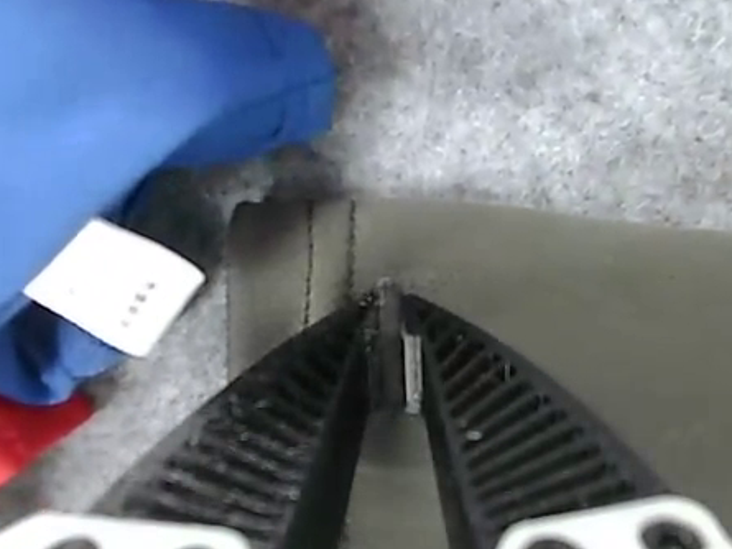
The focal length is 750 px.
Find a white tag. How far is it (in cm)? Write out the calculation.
Location: (122, 286)
Edge pixels: (61, 252), (175, 318)
Size in the image = sqrt((175 - 61)^2 + (318 - 252)^2) = 132 px
Real size: about 1.5 cm
Depth = focal length * real size / size in the image = 750 * 1.5 / 132 = 8.5 cm
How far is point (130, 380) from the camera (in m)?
0.127
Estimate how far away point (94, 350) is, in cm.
11.4
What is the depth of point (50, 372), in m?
0.114
